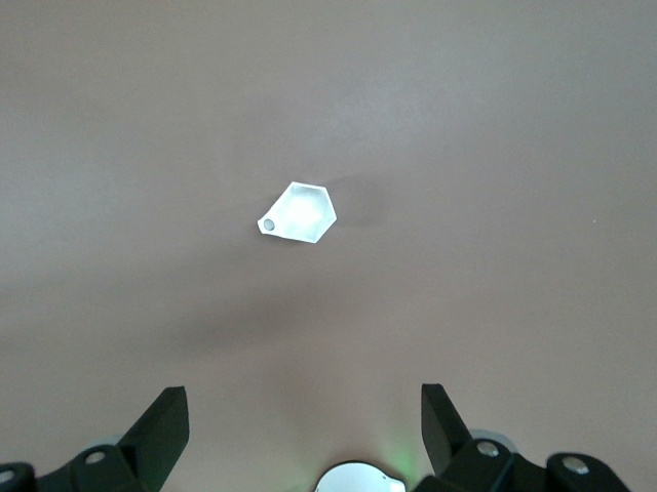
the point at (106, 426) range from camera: 0.723 metres
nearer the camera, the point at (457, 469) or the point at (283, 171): The point at (457, 469)
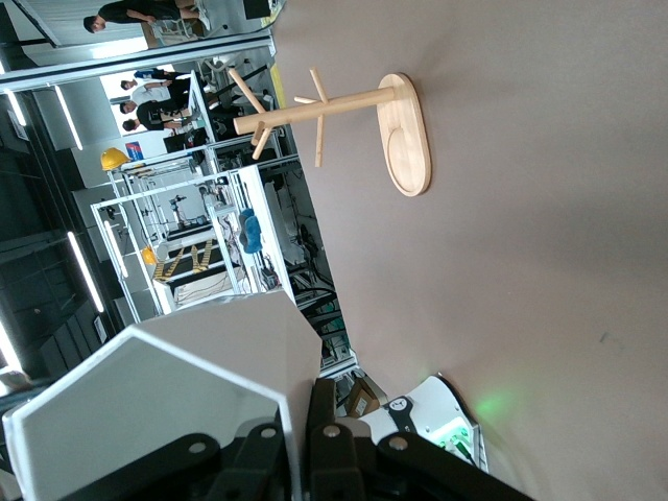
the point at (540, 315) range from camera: 0.570 metres
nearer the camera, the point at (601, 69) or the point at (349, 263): The point at (601, 69)
